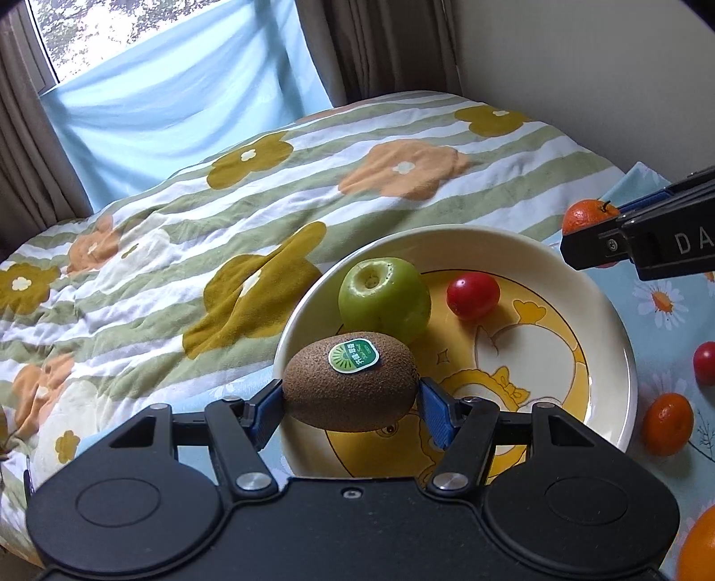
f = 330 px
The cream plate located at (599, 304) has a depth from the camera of 157 mm.
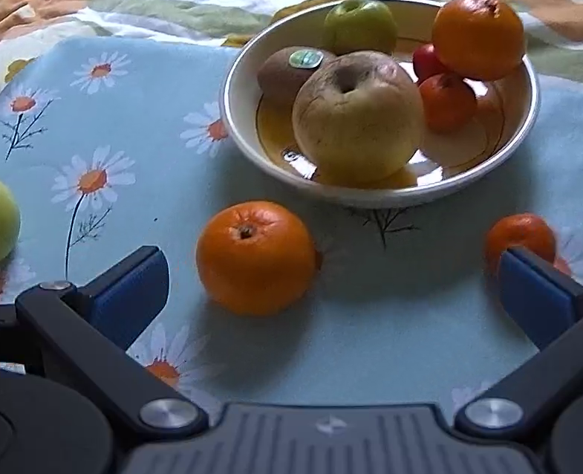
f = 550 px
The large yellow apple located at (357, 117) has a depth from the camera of 269 mm.
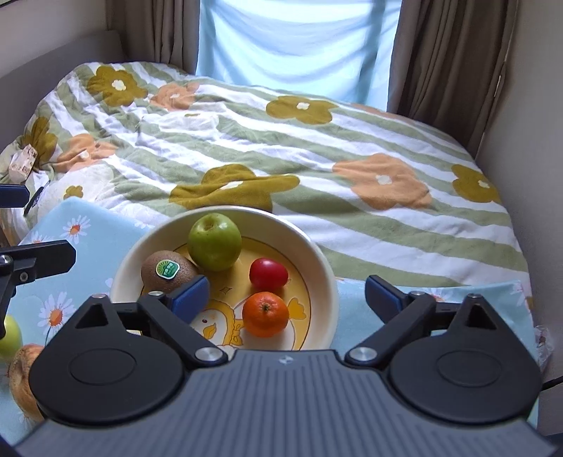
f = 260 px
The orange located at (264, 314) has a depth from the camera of 195 mm.
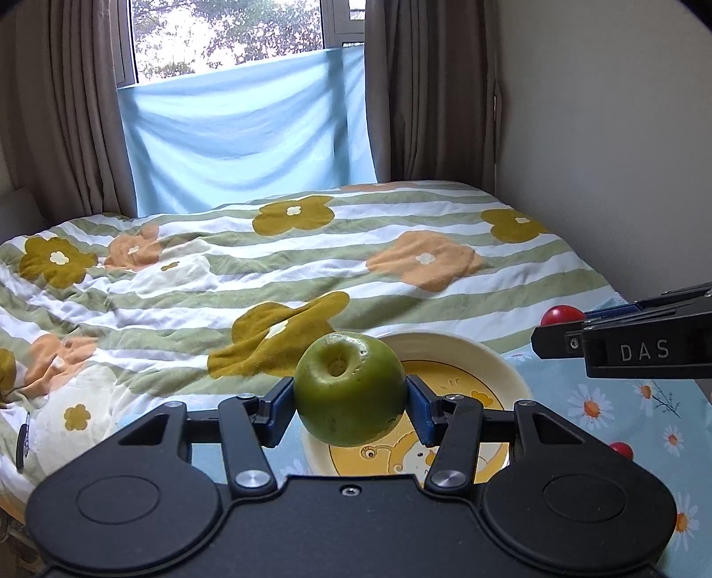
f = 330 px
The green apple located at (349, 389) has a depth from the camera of 121 mm.
